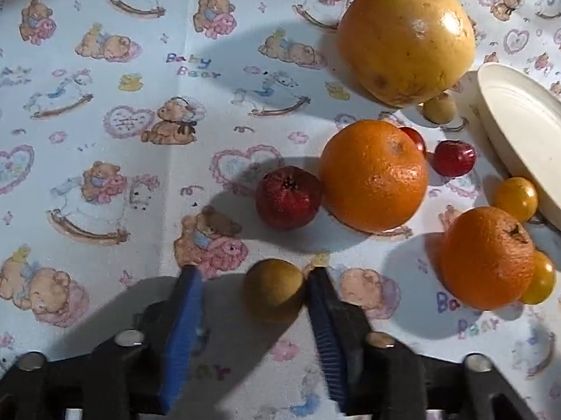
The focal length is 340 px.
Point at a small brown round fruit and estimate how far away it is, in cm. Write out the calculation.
Position in the image: (272, 283)
Endpoints: (270, 322), (275, 258)
Apparent size = sqrt((275 - 270)^2 + (322 - 258)^2) = 64 px
True size ≈ 2.3 cm
Depth = focal length * true size / apparent size = 340 * 2.3 / 64 = 12.2 cm
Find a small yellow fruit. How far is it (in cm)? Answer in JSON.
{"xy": [514, 196], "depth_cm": 15.4}
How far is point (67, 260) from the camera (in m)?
0.13
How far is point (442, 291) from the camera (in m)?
0.14
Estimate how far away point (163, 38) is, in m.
0.22
